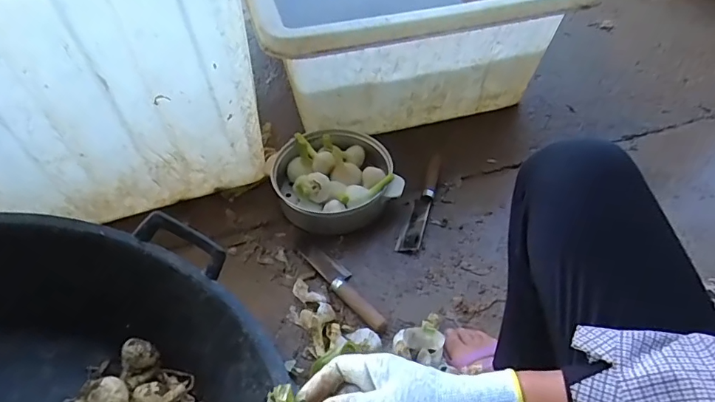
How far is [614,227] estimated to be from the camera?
0.44m

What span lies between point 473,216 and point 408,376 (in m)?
0.58

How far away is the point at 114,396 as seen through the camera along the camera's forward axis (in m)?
0.62

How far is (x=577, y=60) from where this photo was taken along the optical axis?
112.6 centimetres

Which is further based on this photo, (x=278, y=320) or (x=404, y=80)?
(x=404, y=80)

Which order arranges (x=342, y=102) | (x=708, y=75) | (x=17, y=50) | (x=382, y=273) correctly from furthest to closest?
(x=708, y=75), (x=342, y=102), (x=382, y=273), (x=17, y=50)

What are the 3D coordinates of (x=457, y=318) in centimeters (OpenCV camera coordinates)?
(16.8, 19.6, 78.4)

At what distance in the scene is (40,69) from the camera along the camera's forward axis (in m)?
0.64

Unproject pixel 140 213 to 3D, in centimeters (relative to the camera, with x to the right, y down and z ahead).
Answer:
(-42.1, 2.5, 90.9)

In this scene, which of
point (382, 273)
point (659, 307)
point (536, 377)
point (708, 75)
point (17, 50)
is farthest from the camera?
point (708, 75)

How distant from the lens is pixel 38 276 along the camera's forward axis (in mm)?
638

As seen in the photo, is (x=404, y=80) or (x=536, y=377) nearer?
(x=536, y=377)

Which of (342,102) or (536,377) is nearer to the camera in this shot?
(536,377)

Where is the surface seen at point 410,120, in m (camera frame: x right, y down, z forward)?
(0.115, -0.176, 1.017)

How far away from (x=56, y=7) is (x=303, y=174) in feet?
1.57

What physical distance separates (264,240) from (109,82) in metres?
0.37

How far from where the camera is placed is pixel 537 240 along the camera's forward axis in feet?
1.55

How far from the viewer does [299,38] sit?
736 mm

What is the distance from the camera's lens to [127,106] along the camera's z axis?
0.72 meters

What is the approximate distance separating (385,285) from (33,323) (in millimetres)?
531

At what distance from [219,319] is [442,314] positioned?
1.192 feet

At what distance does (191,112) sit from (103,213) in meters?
0.28

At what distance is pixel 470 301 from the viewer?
80.2 centimetres
